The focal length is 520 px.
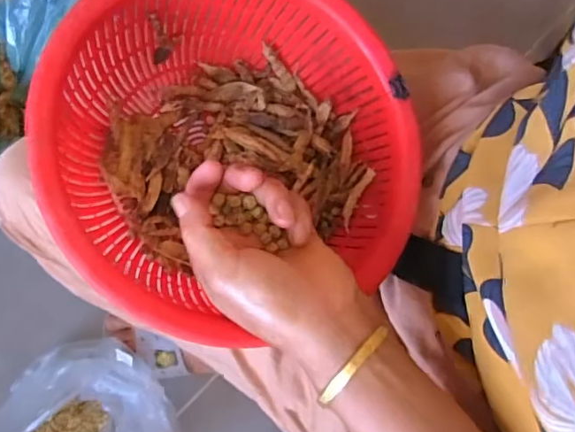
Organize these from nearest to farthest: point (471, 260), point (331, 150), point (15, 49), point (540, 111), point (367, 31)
point (540, 111) → point (471, 260) → point (367, 31) → point (331, 150) → point (15, 49)

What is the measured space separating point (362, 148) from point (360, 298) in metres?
0.15

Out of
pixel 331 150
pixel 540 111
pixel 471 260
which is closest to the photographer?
pixel 540 111

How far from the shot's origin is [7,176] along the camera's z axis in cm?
41.3

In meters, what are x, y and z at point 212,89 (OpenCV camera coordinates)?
(-0.061, -0.103, 0.414)

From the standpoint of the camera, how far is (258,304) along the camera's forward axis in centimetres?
28.0

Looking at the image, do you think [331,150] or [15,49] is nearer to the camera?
[331,150]

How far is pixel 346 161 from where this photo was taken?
1.344ft

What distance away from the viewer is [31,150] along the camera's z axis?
0.28m

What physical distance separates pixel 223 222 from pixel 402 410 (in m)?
0.14

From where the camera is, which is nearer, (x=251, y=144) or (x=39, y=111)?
(x=39, y=111)

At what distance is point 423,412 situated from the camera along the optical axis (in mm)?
300

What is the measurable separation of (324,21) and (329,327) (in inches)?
8.82

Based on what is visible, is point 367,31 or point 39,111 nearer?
point 39,111

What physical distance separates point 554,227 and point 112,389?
56.2cm

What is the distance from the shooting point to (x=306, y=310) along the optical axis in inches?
11.07

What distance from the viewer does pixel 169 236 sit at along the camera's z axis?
0.38 m

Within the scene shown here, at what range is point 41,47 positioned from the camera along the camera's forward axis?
63.3 centimetres

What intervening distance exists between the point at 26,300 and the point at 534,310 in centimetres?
68.9

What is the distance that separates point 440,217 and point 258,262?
0.483 feet

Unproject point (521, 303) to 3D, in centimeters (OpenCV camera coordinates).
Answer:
(10.0, 3.6, 24.7)

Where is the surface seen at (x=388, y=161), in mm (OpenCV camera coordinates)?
(73, -41, 393)

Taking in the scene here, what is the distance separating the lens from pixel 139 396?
2.097 ft
